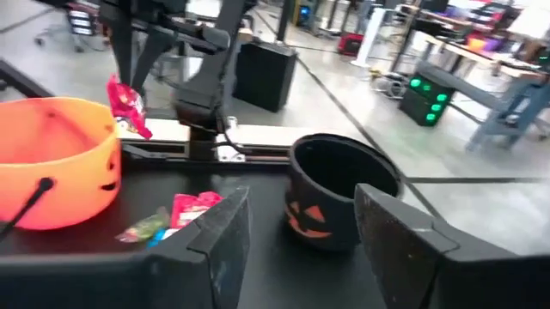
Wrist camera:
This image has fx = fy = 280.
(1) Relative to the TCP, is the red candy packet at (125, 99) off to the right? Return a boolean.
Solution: False
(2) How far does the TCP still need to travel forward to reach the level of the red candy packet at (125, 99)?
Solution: I'd say 19cm.
